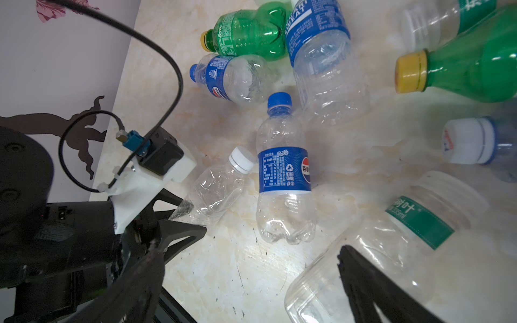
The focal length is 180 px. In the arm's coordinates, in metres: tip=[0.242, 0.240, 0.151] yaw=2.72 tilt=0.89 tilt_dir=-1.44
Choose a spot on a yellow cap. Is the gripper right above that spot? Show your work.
Yellow cap: pixel (411, 73)
Where the gripper would land: (303, 232)
Error right in the image ≈ 0.101 m
Error up in the image ≈ 0.123 m
Image right, in the arm's axes = (cos(yaw), sin(yaw)) = (cos(2.72), sin(2.72)) = (-0.912, 0.409)
Image up, in the arm's axes = (-sin(yaw), cos(yaw)) = (-0.409, -0.912)
Move = error right × image right + error up × image up = 0.101 × (-0.912, 0.409) + 0.123 × (-0.409, -0.912) = (-0.142, -0.071) m
Goal = tip + move = (0.242, 0.240) + (-0.142, -0.071) = (0.100, 0.169) m
Distance to move = √((-0.142)² + (-0.071)²) = 0.159 m
Lined up (within 0.02 m)? 0.159 ≥ 0.02, so no
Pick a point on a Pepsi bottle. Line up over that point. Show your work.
Pepsi bottle: pixel (284, 173)
Where the gripper would land: (303, 232)
Error right in the image ≈ -0.010 m
Error up in the image ≈ 0.052 m
Image right, in the arm's axes = (cos(yaw), sin(yaw)) = (cos(2.72), sin(2.72)) = (-0.912, 0.409)
Image up, in the arm's axes = (-sin(yaw), cos(yaw)) = (-0.409, -0.912)
Move = error right × image right + error up × image up = -0.010 × (-0.912, 0.409) + 0.052 × (-0.409, -0.912) = (-0.012, -0.052) m
Goal = tip + move = (0.242, 0.240) + (-0.012, -0.052) = (0.230, 0.188) m
Distance to move = √((-0.012)² + (-0.052)²) = 0.053 m
Lined up before moving (within 0.02 m)? 0.053 ≥ 0.02, so no
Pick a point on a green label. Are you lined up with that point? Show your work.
Green label: pixel (421, 221)
Where the gripper would land: (303, 232)
Error right in the image ≈ 0.087 m
Error up in the image ≈ 0.013 m
Image right, in the arm's axes = (cos(yaw), sin(yaw)) = (cos(2.72), sin(2.72)) = (-0.912, 0.409)
Image up, in the arm's axes = (-sin(yaw), cos(yaw)) = (-0.409, -0.912)
Move = error right × image right + error up × image up = 0.087 × (-0.912, 0.409) + 0.013 × (-0.409, -0.912) = (-0.085, 0.024) m
Goal = tip + move = (0.242, 0.240) + (-0.085, 0.024) = (0.157, 0.264) m
Distance to move = √((-0.085)² + 0.024²) = 0.088 m
Lined up (within 0.02 m)? 0.088 ≥ 0.02, so no
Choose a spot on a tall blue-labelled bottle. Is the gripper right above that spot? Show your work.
Tall blue-labelled bottle: pixel (322, 56)
Where the gripper would land: (303, 232)
Error right in the image ≈ 0.035 m
Error up in the image ≈ 0.161 m
Image right, in the arm's axes = (cos(yaw), sin(yaw)) = (cos(2.72), sin(2.72)) = (-0.912, 0.409)
Image up, in the arm's axes = (-sin(yaw), cos(yaw)) = (-0.409, -0.912)
Move = error right × image right + error up × image up = 0.035 × (-0.912, 0.409) + 0.161 × (-0.409, -0.912) = (-0.098, -0.133) m
Goal = tip + move = (0.242, 0.240) + (-0.098, -0.133) = (0.144, 0.107) m
Distance to move = √((-0.098)² + (-0.133)²) = 0.165 m
Lined up (within 0.02 m)? 0.165 ≥ 0.02, so no
